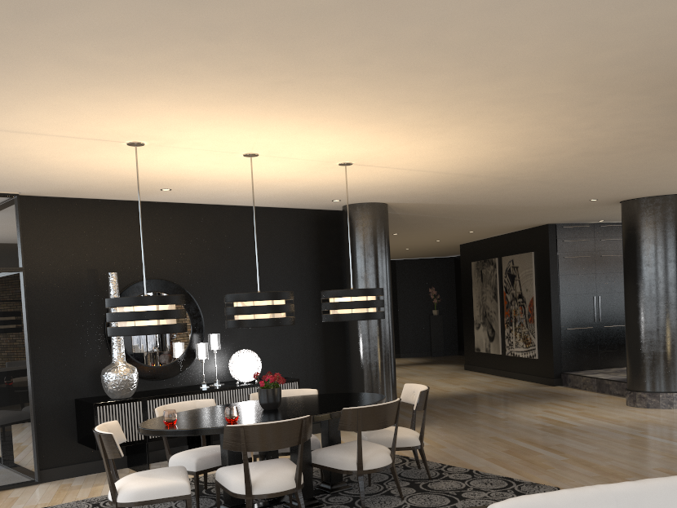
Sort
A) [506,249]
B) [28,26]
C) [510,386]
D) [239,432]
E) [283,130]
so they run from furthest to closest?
[506,249] → [510,386] → [283,130] → [239,432] → [28,26]

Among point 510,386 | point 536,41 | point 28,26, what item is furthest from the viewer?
point 510,386

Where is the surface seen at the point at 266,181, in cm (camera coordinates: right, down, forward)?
(-67, -67, 686)

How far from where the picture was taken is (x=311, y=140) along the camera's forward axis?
5.30m

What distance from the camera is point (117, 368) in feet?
22.3

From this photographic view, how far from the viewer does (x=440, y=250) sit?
683 inches

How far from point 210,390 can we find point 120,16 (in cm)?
482

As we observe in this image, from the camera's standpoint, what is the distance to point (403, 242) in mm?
14479

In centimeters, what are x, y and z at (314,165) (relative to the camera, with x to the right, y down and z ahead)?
(-20, -74, 623)

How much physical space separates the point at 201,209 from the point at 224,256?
0.57 m

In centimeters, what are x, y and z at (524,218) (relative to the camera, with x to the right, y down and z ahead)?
(285, -54, 1107)

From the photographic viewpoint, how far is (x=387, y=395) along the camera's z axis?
27.7 feet

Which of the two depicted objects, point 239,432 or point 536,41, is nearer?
point 536,41

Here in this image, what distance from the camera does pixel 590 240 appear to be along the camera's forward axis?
481 inches

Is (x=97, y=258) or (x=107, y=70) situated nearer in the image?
(x=107, y=70)

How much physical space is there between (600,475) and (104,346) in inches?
192

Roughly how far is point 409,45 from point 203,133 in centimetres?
192

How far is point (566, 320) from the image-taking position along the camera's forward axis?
12005mm

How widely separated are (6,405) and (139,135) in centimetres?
330

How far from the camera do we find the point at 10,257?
22.4ft

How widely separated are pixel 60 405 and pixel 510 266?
8.78 metres

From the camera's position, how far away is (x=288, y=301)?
856 centimetres

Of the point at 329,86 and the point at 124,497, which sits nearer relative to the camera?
the point at 329,86
